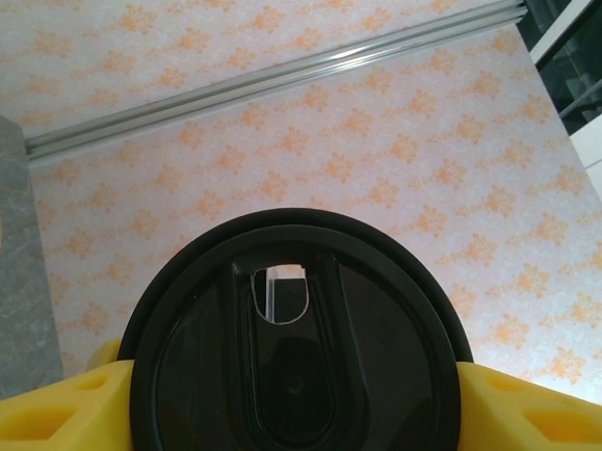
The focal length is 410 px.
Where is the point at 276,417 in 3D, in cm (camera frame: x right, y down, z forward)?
(-0.5, 4.1, 8.6)

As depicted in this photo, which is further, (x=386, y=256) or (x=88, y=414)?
(x=386, y=256)

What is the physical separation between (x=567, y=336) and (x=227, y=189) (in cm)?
62.9

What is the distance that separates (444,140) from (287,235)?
72.2 centimetres

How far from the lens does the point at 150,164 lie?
758 mm

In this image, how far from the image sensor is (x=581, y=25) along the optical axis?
8.909 feet

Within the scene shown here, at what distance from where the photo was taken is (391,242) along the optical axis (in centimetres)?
10.2

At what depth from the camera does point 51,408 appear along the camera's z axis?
0.07 metres

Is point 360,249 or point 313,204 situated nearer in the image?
point 360,249

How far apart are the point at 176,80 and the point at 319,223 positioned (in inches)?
27.56

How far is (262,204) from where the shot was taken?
73.4 cm

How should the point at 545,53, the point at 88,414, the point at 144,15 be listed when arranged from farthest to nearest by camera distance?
the point at 545,53 → the point at 144,15 → the point at 88,414

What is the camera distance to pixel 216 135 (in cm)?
76.6

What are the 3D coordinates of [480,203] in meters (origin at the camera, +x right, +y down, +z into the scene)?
(0.316, -0.039, 0.726)

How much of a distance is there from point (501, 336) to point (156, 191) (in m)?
0.65

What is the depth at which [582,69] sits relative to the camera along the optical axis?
277.5 cm

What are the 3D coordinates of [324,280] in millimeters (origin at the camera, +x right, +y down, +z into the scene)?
(5, 13, 94)

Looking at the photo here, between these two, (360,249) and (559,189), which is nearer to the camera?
(360,249)

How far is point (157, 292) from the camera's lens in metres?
0.10

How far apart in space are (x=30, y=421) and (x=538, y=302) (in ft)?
2.53

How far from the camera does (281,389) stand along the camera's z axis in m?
0.09

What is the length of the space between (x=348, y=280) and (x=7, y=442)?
0.230 ft

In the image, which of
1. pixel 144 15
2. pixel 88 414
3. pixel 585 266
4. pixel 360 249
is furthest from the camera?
pixel 585 266
